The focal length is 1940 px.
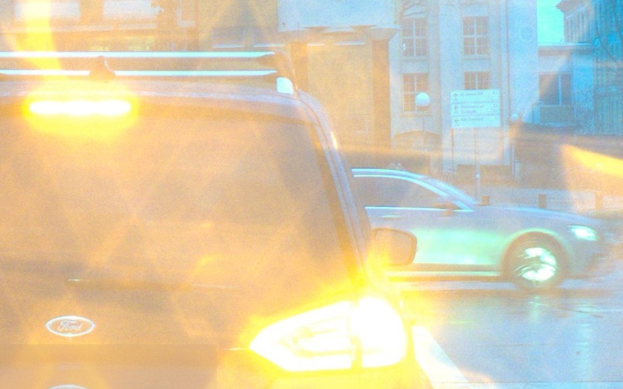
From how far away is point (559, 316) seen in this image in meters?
12.7

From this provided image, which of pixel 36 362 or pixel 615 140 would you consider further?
pixel 615 140

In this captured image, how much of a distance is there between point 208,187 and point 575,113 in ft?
26.8

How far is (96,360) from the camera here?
15.5 ft

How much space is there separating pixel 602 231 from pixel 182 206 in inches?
320

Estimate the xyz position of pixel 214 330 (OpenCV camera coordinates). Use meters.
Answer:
(-0.24, 0.33, 4.73)

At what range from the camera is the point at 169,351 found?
474cm

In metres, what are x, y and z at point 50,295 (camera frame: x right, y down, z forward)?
(-0.64, 0.25, 4.74)

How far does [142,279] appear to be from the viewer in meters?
4.68

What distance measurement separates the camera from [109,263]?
4.75m

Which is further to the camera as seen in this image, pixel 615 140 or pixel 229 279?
pixel 615 140

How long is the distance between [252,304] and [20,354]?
1.88 feet

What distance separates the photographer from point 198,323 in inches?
187

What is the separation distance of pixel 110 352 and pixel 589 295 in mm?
8132

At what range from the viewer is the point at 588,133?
41.4 ft

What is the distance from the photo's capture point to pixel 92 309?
4.74 metres

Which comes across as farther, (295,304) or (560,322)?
(560,322)

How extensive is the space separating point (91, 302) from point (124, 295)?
3.4 inches

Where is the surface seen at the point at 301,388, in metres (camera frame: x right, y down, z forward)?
(-0.03, 0.47, 4.79)

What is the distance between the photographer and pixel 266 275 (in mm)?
4754

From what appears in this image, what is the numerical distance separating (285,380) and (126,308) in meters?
0.43
